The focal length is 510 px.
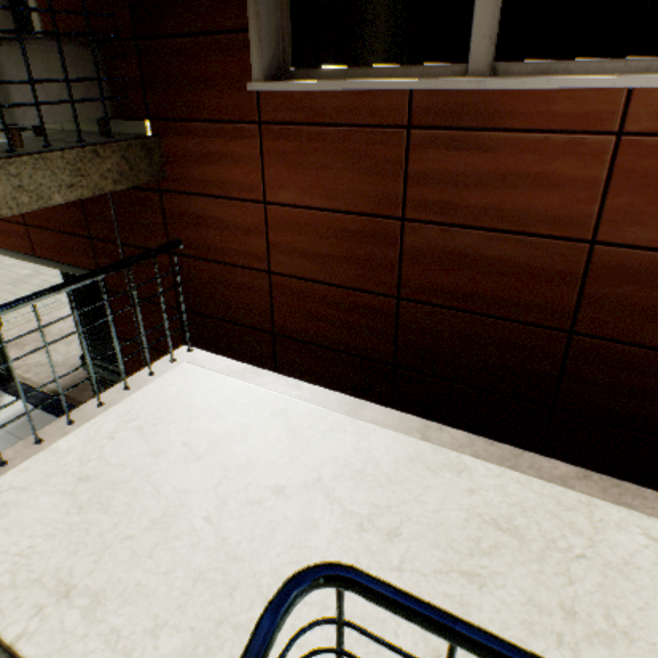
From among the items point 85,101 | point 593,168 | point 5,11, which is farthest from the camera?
point 85,101

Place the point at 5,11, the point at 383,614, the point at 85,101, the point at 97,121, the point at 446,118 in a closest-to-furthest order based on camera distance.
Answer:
the point at 383,614 → the point at 446,118 → the point at 5,11 → the point at 85,101 → the point at 97,121

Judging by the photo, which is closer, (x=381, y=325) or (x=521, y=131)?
(x=521, y=131)

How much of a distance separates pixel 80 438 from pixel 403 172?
2.68 metres

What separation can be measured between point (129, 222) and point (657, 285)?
3749 millimetres

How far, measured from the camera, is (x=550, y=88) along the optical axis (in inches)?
92.3

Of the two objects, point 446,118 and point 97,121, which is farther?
point 97,121

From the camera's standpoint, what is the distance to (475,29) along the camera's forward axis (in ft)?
8.52

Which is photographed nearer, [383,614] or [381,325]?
[383,614]

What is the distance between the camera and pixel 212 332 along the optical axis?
14.0 feet

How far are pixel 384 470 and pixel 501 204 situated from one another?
64.9 inches

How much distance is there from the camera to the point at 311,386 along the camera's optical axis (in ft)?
12.9

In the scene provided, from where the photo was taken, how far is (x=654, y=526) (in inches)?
106

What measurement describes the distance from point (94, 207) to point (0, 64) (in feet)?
4.89

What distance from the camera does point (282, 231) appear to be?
3511mm

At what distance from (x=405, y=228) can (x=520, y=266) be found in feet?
2.23

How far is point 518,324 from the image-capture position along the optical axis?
2.95 m

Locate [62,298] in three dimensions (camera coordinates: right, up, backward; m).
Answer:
(-6.12, 0.68, -11.48)

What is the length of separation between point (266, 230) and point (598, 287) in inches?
81.8

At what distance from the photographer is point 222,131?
11.3 feet

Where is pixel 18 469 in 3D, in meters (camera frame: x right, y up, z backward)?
(-1.95, -0.88, -3.08)

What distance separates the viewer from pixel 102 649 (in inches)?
82.1

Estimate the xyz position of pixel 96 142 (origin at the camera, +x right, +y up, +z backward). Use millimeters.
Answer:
(-1582, 1258, -3441)
